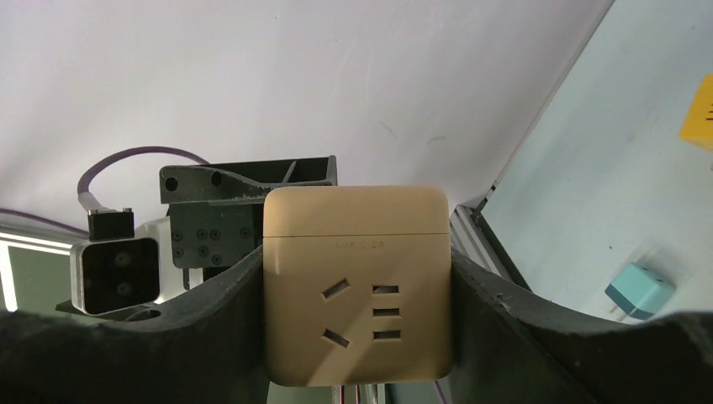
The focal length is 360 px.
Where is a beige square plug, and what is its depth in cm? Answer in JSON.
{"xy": [357, 239], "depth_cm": 10.4}
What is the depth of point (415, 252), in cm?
10.5
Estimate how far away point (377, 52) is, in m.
0.590
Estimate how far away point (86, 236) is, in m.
0.706
